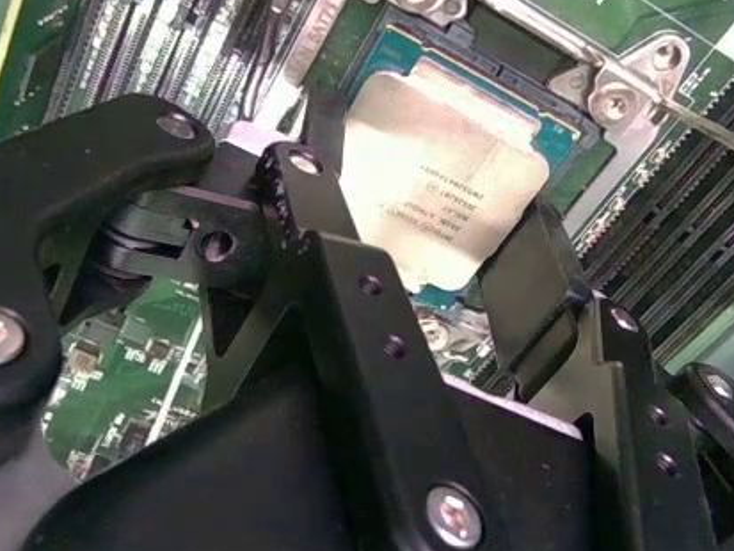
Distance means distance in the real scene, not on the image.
Can you estimate how far point x=669, y=432 is from point x=150, y=407?
=> 0.150 m
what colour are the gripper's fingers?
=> the gripper's fingers are black.
What distance is the cpu at x=448, y=182 from the camera at?
=> 0.146 m
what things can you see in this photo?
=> there's a black gripper, a cpu with a metal lid, a green circuit board, rows of long slots and some metal screws.
Need to know the nearer one: point x=715, y=475 or point x=393, y=189.
=> point x=715, y=475
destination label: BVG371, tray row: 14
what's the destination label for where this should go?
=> it's BVG371
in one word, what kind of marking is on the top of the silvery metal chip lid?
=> text
What's the as-the-crow-flies distance from the cpu at x=448, y=182 to point x=704, y=157?
=> 0.057 m
